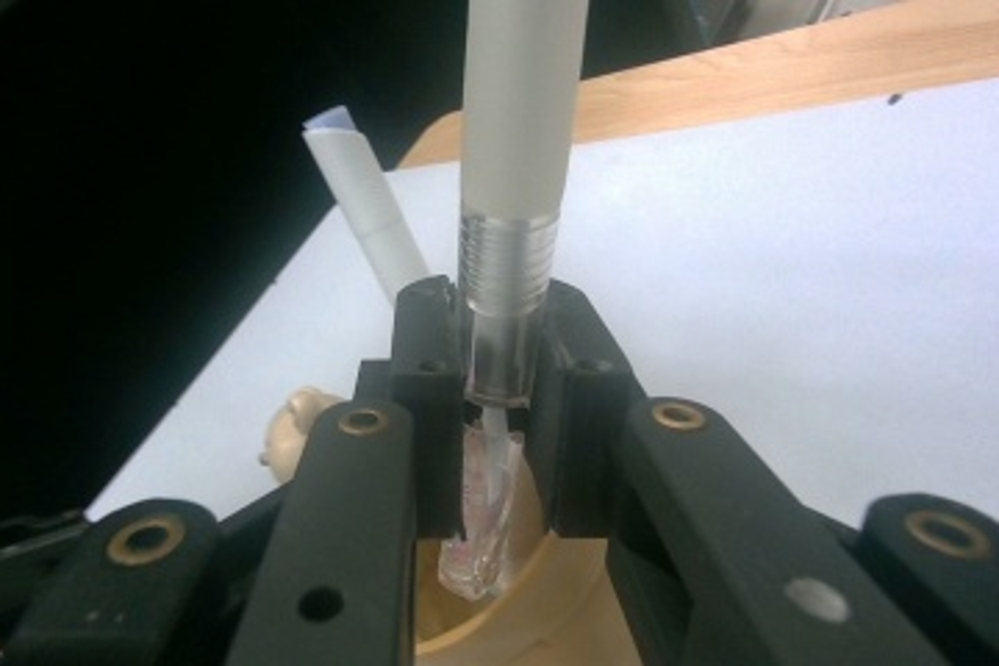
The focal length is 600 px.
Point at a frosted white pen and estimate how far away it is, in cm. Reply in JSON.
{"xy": [523, 59], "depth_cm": 7.2}
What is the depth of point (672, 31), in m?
1.235
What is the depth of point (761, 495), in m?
0.061
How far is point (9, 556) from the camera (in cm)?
20.9
